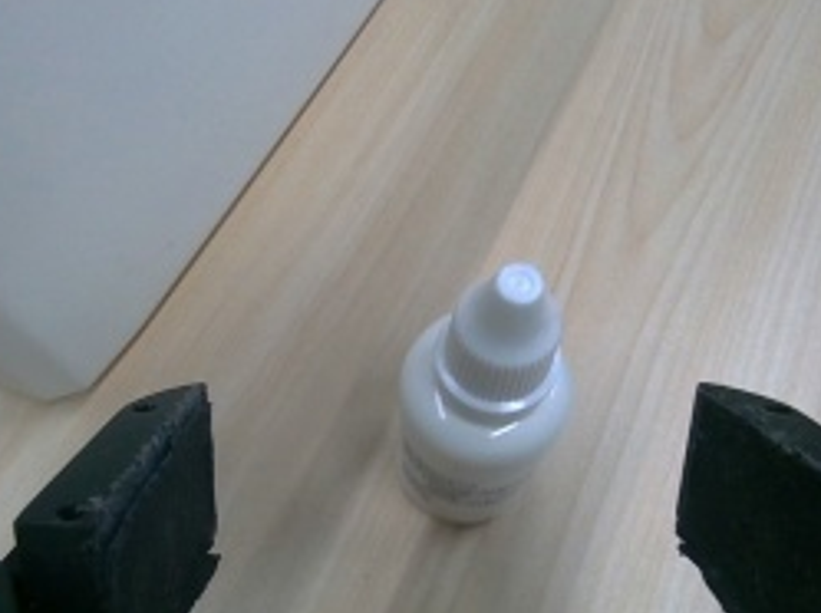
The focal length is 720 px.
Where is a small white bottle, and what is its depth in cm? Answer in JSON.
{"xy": [486, 377], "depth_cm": 10.8}
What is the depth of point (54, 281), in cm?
14.2
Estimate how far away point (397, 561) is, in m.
0.166
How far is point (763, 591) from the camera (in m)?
0.082
